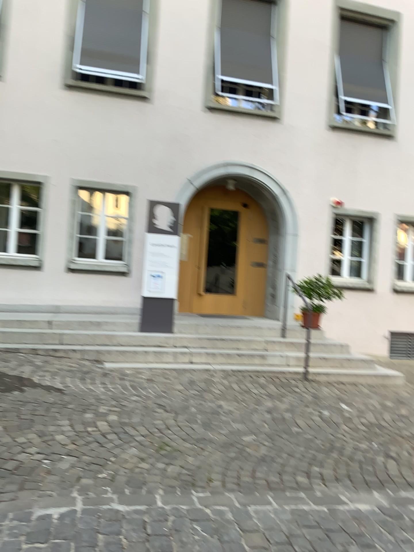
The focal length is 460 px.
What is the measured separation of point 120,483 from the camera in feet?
9.56

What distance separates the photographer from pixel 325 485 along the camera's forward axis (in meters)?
3.11

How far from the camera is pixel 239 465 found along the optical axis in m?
3.31

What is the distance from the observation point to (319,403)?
4.91 metres

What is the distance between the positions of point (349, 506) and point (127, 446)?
162cm

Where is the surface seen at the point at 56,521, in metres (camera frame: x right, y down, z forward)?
(-0.78, 1.31, 2.39)

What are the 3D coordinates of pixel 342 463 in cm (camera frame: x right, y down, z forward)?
(104, 147, 350)

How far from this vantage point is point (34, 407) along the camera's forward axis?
4.06 m

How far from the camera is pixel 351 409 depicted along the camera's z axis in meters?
4.80

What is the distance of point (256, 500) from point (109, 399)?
7.04 ft

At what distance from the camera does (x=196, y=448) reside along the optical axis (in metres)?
3.56

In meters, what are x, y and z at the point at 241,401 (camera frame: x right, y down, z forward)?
(0.37, 1.38, 4.83)

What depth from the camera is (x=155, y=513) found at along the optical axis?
255 centimetres

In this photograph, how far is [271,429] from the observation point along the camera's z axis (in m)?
4.10
